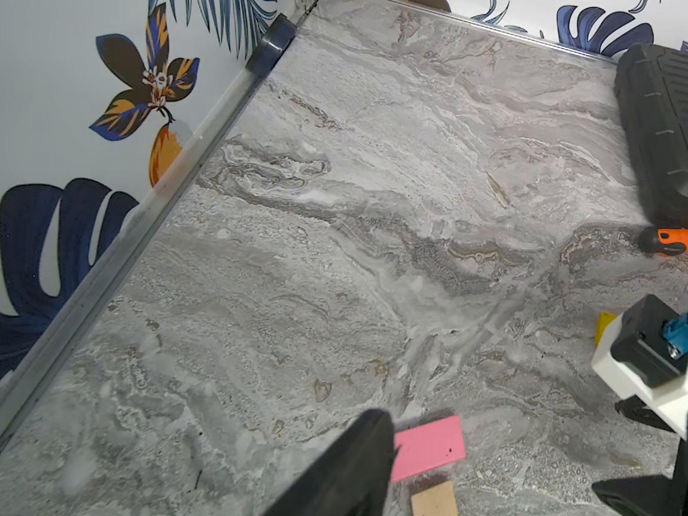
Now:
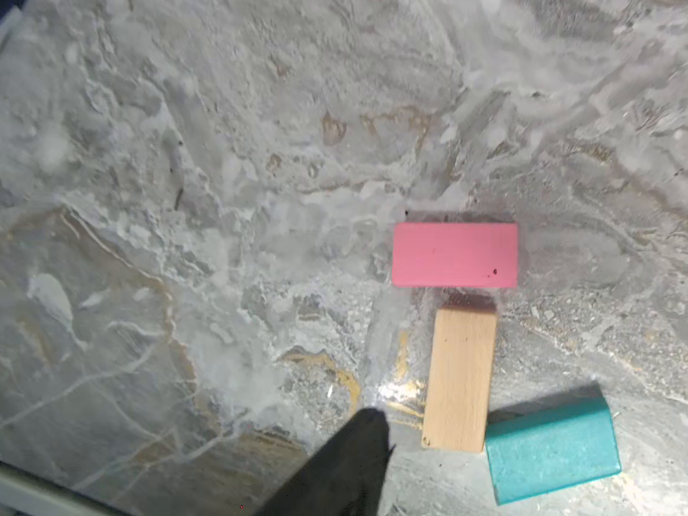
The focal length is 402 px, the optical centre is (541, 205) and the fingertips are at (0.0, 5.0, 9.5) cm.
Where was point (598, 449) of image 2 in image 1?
out of view
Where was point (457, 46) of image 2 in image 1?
[400, 315]
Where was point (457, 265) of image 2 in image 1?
[423, 454]
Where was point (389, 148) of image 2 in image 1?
[363, 391]
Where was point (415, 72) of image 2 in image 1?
[375, 337]
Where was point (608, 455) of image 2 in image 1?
out of view
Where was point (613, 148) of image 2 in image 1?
[504, 351]
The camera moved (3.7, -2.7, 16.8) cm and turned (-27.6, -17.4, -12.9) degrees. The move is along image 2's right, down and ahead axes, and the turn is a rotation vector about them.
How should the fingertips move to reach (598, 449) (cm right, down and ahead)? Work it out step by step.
Same point in image 1: out of view, so can't triangulate
Depth ≈ 19.5 cm
Right of the camera ≈ 2.8 cm
Down from the camera ≈ 11.1 cm
From the fingertips = (right, down, depth) − fingertips = (2.8, 11.1, 19.5) − (0.0, 5.0, 9.5) = (2.8, 6.1, 10.0) cm
Is that point where the fingertips would close? no
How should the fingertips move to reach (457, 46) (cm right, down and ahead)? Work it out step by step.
Same point in image 1: (400, 315)
Lens distortion: small
Corrected for the turn = (400, 315) rotated by (27.6, 17.4, 12.9) degrees = (531, 98)
Shift in x = 531 − 457 = 74 px
Pixels from centre = 531 − 541 = -10 px
Depth = (focal length × move right − pixels from centre × move ahead) ÷ shift = (402 × 3.7 − (-10) × 16.8) ÷ 74 = (1487.4 − (-168)) ÷ 74 = 1655.4 ÷ 74 = 22.4 cm
Right of the camera ≈ -4.6 cm
Down from the camera ≈ -8.2 cm
From the fingertips = (right, down, depth) − fingertips = (-4.6, -8.2, 22.4) − (0.0, 5.0, 9.5) = (-4.6, -13.2, 12.9) cm
Is that point where the fingertips would close? no
